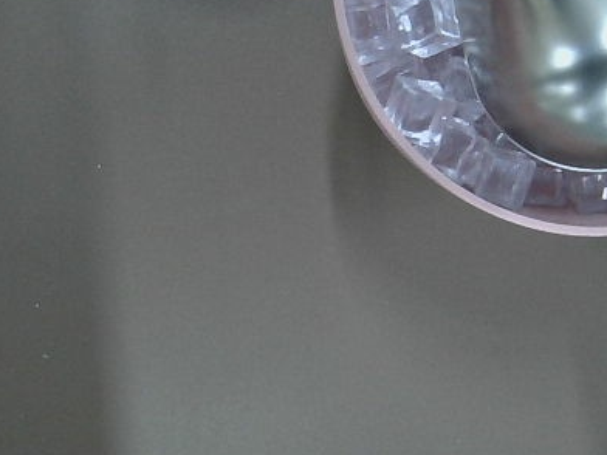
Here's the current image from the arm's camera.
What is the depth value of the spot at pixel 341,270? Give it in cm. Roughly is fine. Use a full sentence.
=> The spot at pixel 341,270 lies at roughly 36 centimetres from the camera.
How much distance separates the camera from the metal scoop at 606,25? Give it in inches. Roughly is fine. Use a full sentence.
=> The distance between the lens and the metal scoop at 606,25 is 11 inches.
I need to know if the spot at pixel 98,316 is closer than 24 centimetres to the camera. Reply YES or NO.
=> NO
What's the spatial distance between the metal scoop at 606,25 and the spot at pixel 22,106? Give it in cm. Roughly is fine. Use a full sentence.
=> The 3D distance between the metal scoop at 606,25 and the spot at pixel 22,106 comes to 26 centimetres.
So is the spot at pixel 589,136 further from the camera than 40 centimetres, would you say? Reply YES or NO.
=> NO
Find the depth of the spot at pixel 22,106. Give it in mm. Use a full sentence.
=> The distance between the lens and the spot at pixel 22,106 is 347 millimetres.
